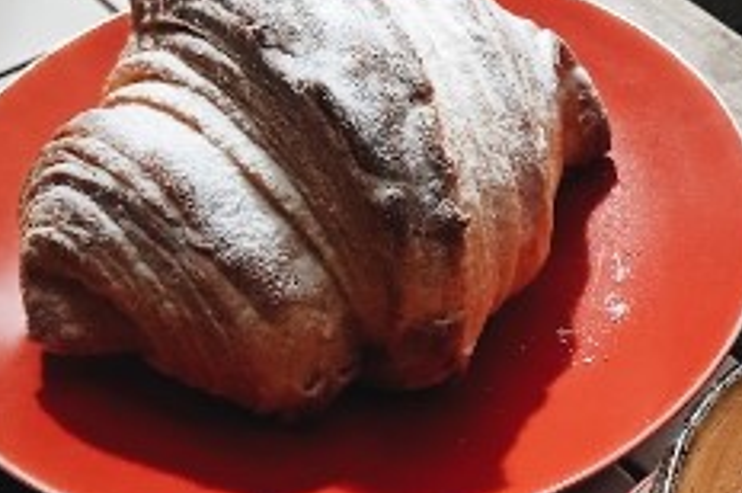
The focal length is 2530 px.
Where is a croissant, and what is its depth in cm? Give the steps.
Position in the image: (302, 177)
Endpoints: (20, 267), (596, 94)
Size in pixels = sqrt((596 - 20)^2 + (267 - 94)^2) = 601 px
Real size ≈ 13.3 cm
Distance = focal length * real size / size in pixels = 2530 * 13.3 / 601 = 56.0 cm
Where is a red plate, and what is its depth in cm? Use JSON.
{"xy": [369, 449], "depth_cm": 56.0}
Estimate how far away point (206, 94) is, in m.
0.57
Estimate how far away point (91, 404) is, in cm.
56.5
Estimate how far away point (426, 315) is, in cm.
55.5
